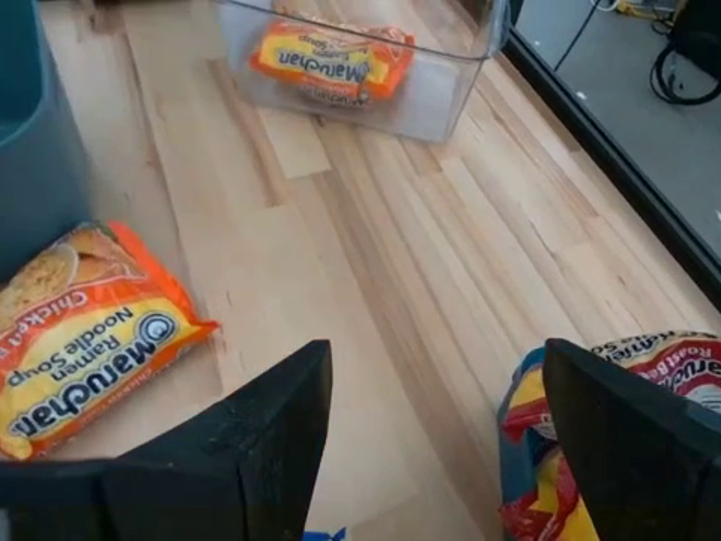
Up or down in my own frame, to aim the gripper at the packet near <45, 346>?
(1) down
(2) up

(1) down

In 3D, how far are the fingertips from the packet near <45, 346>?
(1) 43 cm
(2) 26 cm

(2) 26 cm

